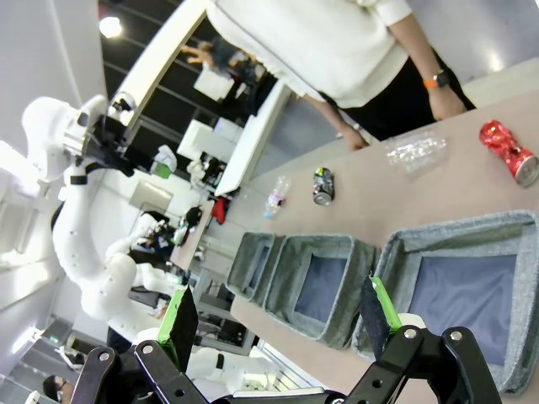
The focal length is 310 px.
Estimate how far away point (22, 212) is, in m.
2.542
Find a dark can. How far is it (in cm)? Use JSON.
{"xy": [322, 187], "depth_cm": 86.3}
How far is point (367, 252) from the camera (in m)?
0.586
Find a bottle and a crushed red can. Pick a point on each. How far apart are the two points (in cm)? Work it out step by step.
Bottle: pixel (278, 197), depth ≈ 115.4 cm
Crushed red can: pixel (520, 162), depth ≈ 32.6 cm
Offset across the image ≈ 31.8 cm
Depth offset = 115.4 − 32.6 = 82.8 cm
Distance = √(offset across the image² + depth offset²) = √(31.8² + 82.8²) = 88.7 cm
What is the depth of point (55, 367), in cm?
312.5
